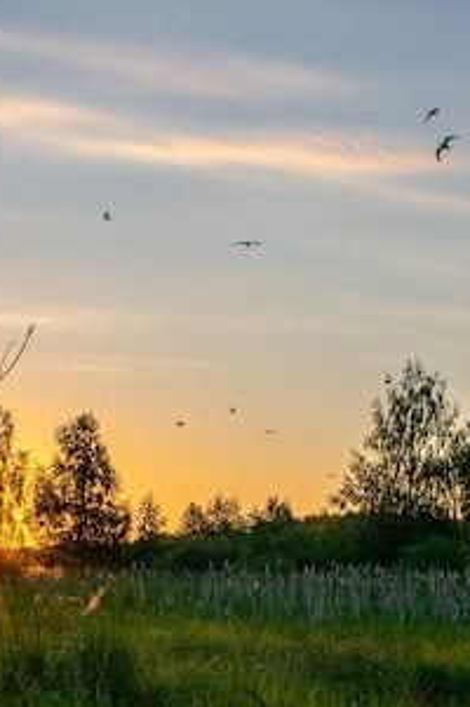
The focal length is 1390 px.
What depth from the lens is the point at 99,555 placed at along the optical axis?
51.3 m

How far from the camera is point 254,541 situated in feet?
126

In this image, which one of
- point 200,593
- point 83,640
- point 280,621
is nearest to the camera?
point 83,640

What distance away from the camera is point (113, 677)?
25.5ft

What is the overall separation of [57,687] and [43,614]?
210cm

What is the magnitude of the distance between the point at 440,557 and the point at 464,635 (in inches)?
667

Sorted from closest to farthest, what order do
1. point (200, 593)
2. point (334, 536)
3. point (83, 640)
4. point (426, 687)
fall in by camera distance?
point (83, 640) → point (426, 687) → point (200, 593) → point (334, 536)

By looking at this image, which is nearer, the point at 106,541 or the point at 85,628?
the point at 85,628

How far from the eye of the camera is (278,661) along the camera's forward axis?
994 cm

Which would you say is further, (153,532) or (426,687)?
(153,532)

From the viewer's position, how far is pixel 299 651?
10795mm

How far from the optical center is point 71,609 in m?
10.5

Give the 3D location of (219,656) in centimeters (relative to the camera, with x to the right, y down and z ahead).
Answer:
(-11, 215, 981)

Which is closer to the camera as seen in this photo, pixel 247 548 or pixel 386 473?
pixel 247 548

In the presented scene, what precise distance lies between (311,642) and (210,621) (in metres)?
3.91

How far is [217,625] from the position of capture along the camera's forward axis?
13732 millimetres

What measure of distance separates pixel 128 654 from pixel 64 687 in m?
0.54

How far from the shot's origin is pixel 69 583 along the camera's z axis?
62.3ft

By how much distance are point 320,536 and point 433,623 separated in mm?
20968

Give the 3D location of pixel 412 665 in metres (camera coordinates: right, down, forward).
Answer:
(1.28, 2.26, 10.07)

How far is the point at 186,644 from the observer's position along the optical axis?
11.2 m

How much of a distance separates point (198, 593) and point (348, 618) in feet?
14.5

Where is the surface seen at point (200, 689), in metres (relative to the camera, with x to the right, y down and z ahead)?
(-0.19, 1.91, 7.86)
